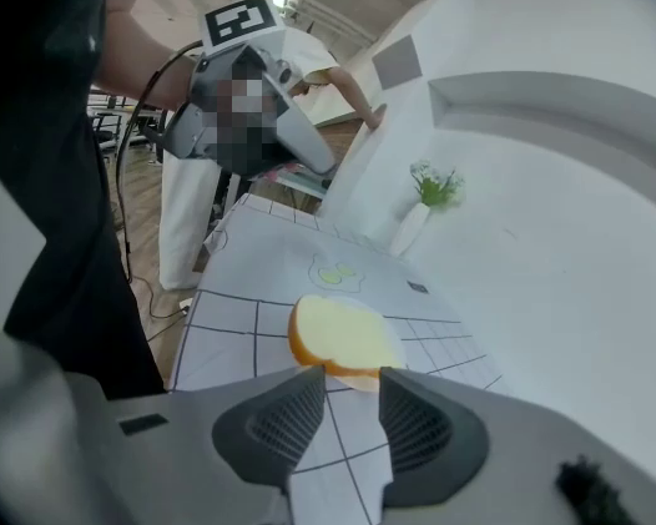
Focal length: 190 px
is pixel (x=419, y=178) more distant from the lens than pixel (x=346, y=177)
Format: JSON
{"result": false}
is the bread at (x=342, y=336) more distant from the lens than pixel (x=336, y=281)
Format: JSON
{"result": false}
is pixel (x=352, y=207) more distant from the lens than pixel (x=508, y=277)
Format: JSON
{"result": true}
